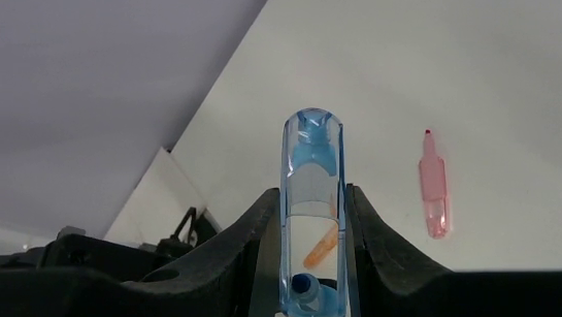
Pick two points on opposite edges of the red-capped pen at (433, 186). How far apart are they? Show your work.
Actual span ~ 11.8 cm
Edges: (428, 129), (438, 237)
Span in the image = sqrt((438 - 428)**2 + (237 - 129)**2) = 108 px
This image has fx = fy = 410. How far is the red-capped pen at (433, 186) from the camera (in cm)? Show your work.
Distance from the camera = focal length * actual span / span in the image = 410 * 11.8 / 108 = 44.8 cm
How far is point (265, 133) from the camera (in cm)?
59.8
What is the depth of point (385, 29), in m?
0.532
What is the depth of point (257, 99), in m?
0.630
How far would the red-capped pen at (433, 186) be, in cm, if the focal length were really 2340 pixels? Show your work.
Distance from the camera = focal length * actual span / span in the image = 2340 * 11.8 / 108 = 255.7 cm
